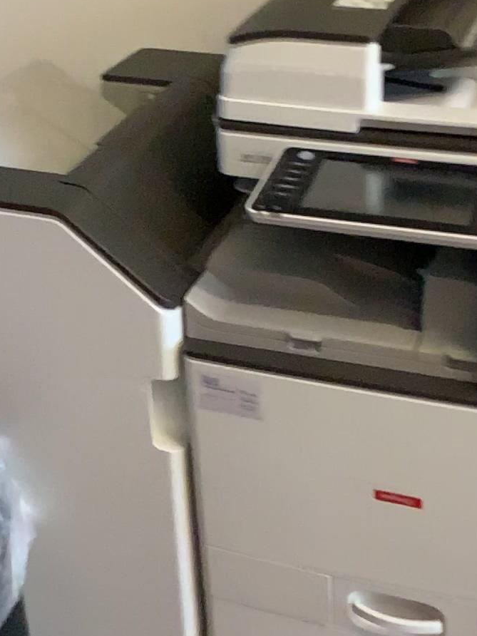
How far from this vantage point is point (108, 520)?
1.69m

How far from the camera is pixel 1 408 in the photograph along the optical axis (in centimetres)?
167

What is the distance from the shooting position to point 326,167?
4.70 feet

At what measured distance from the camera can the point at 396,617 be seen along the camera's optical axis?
1.56m

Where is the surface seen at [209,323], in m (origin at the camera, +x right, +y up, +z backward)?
(-0.04, -0.01, -1.47)

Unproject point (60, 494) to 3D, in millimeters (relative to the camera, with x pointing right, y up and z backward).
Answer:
(-263, -259, -1695)

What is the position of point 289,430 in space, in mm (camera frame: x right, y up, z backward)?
(66, -144, -1478)

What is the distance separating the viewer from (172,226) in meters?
1.55

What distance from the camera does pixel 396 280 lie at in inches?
57.9

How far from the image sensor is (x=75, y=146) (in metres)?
1.68

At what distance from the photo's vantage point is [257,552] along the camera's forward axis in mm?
1615

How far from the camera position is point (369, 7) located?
4.81ft

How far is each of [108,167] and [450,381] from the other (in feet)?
1.79
